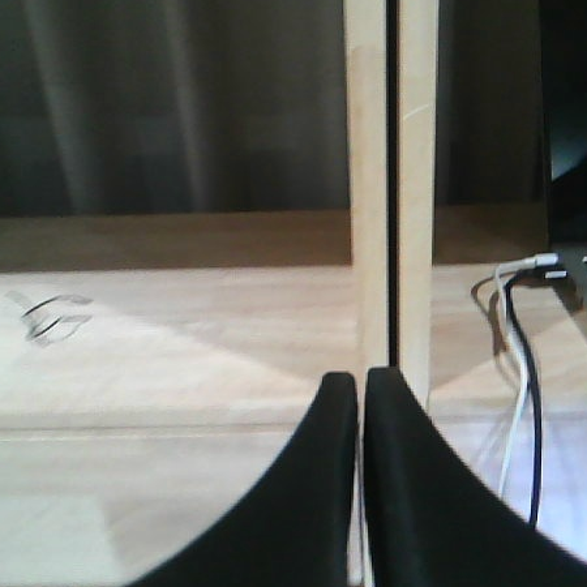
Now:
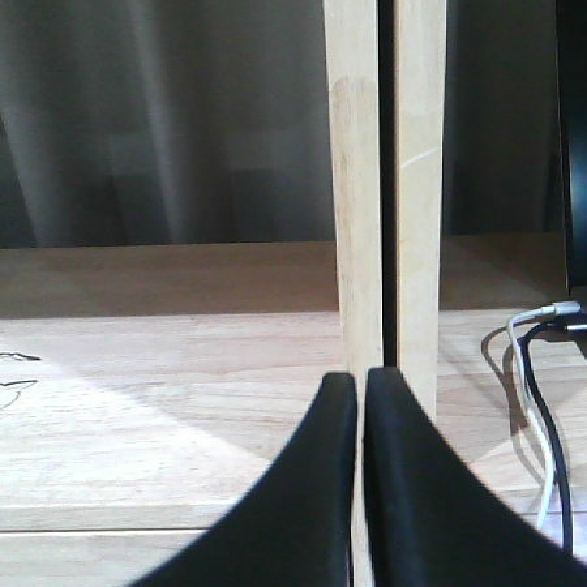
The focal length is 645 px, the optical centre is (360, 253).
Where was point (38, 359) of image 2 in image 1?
[90, 301]
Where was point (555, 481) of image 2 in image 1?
[528, 390]
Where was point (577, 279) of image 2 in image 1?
[556, 237]
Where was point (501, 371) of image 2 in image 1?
[487, 310]
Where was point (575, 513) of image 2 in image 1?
[545, 415]
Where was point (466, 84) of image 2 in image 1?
[462, 69]
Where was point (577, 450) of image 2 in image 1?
[548, 367]
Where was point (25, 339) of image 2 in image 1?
[77, 287]
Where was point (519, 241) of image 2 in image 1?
[509, 211]
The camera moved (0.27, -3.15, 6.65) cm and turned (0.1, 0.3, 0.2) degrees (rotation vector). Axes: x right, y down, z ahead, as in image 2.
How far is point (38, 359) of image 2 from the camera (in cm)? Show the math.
Same point in image 1: (90, 301)
Lens distortion: small
With the camera's turn undone = (90, 301) rotated by (-0.1, -0.3, -0.2) degrees = (86, 303)
Parallax in y = 303 − 359 = -56 px
Pixels from centre = 303 − 253 = 50 px
Depth = (focal length × move down − pixels from centre × move ahead) / parallax = (645 × (-3.15) − 50 × 6.65) / (-56) = (-2031.75 − 332.5) / (-56) = -2364.25 / (-56) = 42.2 cm
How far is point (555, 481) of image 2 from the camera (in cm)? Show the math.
Same point in image 1: (528, 390)
Lens distortion: small
With the camera's turn undone = (528, 390) rotated by (-0.1, -0.3, -0.2) degrees = (525, 390)
Parallax in y = 390 − 481 = -91 px
Pixels from centre = 390 − 253 = 137 px
Depth = (focal length × move down − pixels from centre × move ahead) / parallax = (645 × (-3.15) − 137 × 6.65) / (-91) = (-2031.75 − 911.05) / (-91) = -2942.8 / (-91) = 32.3 cm
